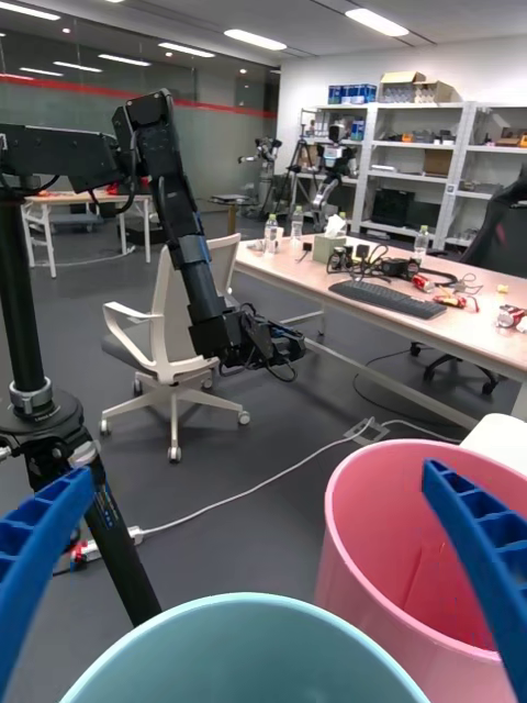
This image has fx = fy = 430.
Query: Depth to the surface at (378, 171), please.
Result: Seen from the camera, the surface at (378, 171) lies at a depth of 6.75m.
Query: Between the surface at (145, 103) and the light blue bin at (258, 655), which is at greater depth?
Result: In terms of distance to the camera, between the surface at (145, 103) and the light blue bin at (258, 655) the larger belongs to the surface at (145, 103).
Query: For the log: distance between the light blue bin at (258, 655) and the surface at (211, 444)?
Result: Measured point to point, the light blue bin at (258, 655) and the surface at (211, 444) are 1.82m apart.
Query: Depth of the surface at (154, 578) from the viewer?
Result: The estimated depth of the surface at (154, 578) from the camera is 1.36m.
Query: Check if the surface at (287, 683) is closer to camera than the surface at (211, 444).
Result: Yes
Query: How far away from the viewer does the surface at (424, 303) sit?
Result: From the viewpoint of this photo, the surface at (424, 303) is 1.60m away.
Query: how far away is the surface at (378, 171) from the surface at (287, 683)
Result: The surface at (287, 683) and the surface at (378, 171) sit about 7.44m from each other.
Query: If I'm looking through this camera, how far away is the surface at (316, 323)?
Result: The camera depth at the surface at (316, 323) is 3.45m.
